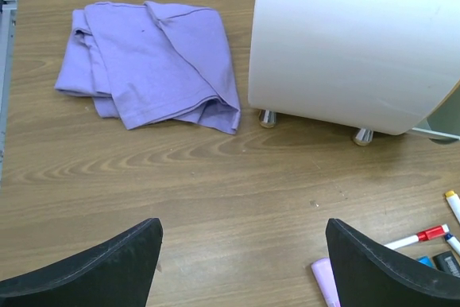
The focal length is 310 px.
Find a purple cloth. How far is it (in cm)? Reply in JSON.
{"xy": [152, 61], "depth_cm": 38.8}
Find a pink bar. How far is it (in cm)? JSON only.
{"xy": [322, 268], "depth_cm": 33.9}
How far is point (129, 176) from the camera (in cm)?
37.4
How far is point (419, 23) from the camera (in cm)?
21.4
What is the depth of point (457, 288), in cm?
6.9
